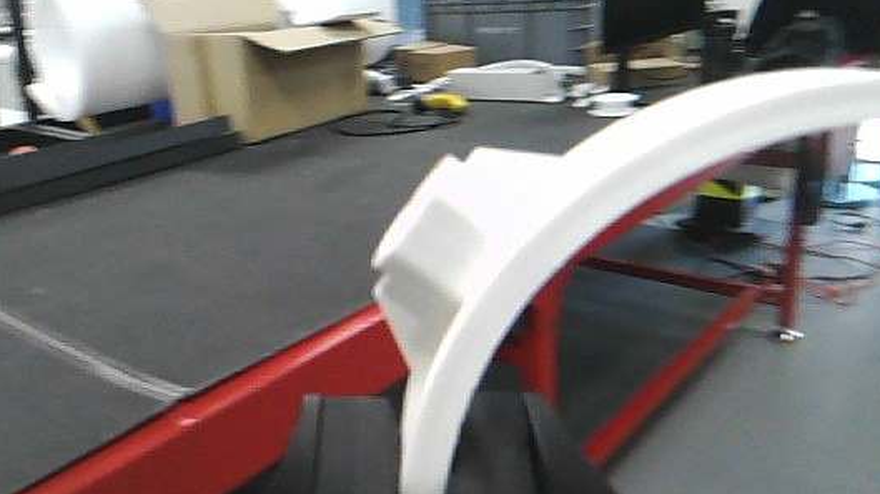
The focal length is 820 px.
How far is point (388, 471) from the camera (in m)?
0.10
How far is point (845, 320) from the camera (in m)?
2.36
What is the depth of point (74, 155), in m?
1.61
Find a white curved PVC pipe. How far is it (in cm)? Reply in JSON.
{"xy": [489, 227], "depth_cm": 10.1}
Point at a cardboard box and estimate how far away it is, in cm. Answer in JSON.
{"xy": [242, 67], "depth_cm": 188.3}
